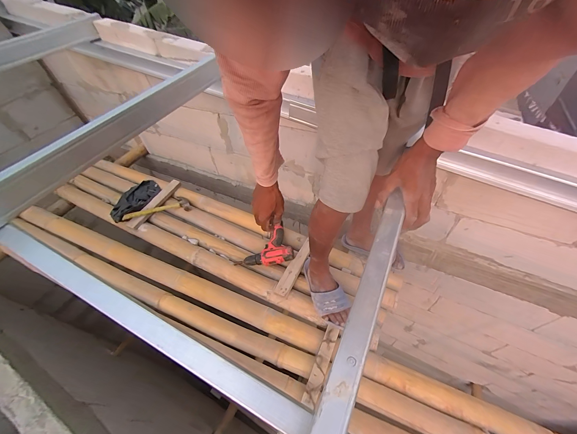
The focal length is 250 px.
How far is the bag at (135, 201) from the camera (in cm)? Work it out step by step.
Opposite edges: (110, 217), (157, 183)
Actual size ≈ 27.0 cm
Size in the image = √((157 − 110)² + (217 − 183)²) = 58 px
Depth = focal length × actual size ÷ size in the image = 250 × 27.0 ÷ 58 = 116.4 cm
